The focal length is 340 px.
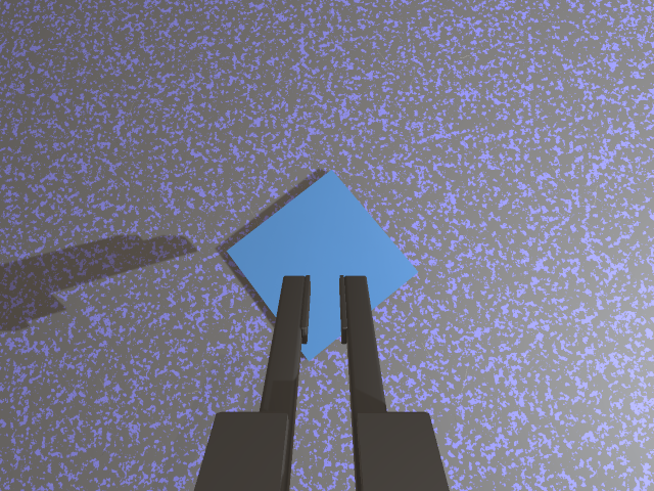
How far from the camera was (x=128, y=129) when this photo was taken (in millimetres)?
267

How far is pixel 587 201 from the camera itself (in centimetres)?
24.2

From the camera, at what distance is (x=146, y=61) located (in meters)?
0.276

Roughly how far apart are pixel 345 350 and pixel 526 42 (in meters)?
0.268

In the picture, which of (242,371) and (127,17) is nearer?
(242,371)

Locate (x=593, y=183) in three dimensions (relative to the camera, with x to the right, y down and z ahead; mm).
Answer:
(189, -44, 244)

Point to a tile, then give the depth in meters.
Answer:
[324, 252], 0.238 meters

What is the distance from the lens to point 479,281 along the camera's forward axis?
237 mm

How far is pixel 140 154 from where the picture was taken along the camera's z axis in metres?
0.263

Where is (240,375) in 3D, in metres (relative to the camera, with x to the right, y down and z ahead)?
(-0.059, 0.089, 0.234)

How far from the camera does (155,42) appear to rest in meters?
0.278

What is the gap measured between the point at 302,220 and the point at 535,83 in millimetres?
203

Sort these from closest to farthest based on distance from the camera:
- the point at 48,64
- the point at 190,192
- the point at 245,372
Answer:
the point at 245,372, the point at 190,192, the point at 48,64

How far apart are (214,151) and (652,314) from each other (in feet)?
1.066

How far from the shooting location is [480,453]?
219 millimetres

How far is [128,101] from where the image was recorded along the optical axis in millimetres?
271

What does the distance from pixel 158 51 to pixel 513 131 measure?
0.283 metres

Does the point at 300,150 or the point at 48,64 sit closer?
the point at 300,150
